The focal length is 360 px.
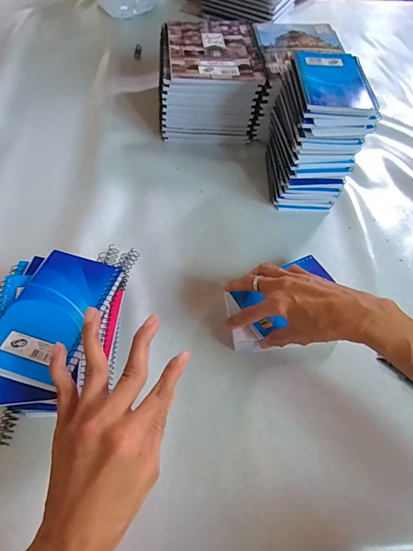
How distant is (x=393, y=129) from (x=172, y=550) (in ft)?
2.500

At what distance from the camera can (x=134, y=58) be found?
2.599ft

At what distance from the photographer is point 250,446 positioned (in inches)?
14.59

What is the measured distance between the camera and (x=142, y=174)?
0.589 metres

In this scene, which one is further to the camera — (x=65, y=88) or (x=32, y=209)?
(x=65, y=88)

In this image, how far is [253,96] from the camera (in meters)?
0.586

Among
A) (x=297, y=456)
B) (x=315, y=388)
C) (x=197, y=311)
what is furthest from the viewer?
(x=197, y=311)

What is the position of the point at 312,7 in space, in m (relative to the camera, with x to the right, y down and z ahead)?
(0.300, -0.757, 1.020)

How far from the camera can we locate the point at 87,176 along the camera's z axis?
57.4 centimetres

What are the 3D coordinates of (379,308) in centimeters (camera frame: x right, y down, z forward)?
(15.3, 2.9, 31.9)

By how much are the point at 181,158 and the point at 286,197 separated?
19.9cm

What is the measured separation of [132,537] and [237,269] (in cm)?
31.7

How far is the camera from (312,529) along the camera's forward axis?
1.100ft

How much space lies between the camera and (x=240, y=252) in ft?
1.701

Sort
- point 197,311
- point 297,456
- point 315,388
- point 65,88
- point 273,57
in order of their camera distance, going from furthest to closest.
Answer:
1. point 65,88
2. point 273,57
3. point 197,311
4. point 315,388
5. point 297,456

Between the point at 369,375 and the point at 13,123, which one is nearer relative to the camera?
the point at 369,375

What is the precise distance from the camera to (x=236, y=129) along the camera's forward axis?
0.634 meters

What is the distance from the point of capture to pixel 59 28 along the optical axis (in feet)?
2.840

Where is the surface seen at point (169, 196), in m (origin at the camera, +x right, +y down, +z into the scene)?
(-0.058, -0.125, 0.572)

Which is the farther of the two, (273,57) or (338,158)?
(273,57)

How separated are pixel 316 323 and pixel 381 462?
16.9 centimetres

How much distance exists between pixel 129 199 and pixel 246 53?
0.322 meters

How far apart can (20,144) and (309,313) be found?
0.568 m
